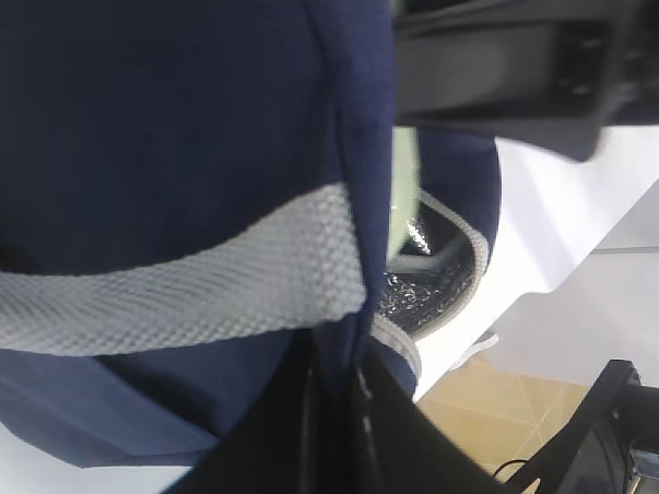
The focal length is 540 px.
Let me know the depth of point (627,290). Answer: 1064 mm or so.
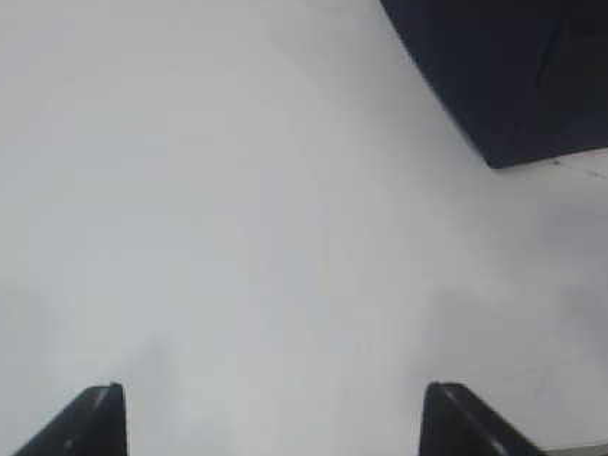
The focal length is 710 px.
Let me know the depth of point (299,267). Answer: 393 mm or so.
